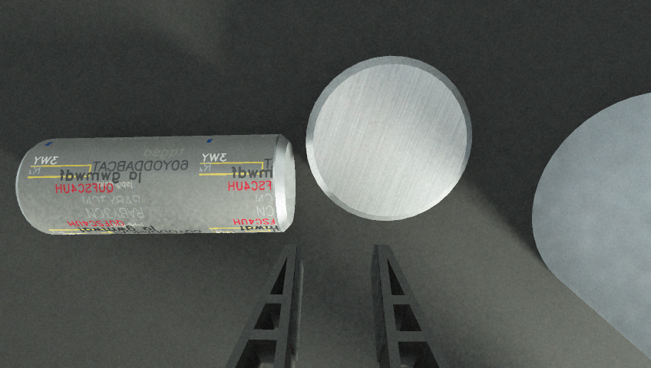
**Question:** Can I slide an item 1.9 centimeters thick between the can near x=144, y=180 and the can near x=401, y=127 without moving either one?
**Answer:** no

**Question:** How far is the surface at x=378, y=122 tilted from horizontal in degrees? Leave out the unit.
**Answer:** 0

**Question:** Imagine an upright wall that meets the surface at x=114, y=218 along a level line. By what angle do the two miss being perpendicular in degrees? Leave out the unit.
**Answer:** 24

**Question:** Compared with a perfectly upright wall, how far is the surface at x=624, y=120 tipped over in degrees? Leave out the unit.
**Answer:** 1

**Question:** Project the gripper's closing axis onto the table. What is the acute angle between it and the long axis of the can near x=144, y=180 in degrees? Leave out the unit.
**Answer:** 1

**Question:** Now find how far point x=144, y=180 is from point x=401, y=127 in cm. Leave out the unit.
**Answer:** 12.7

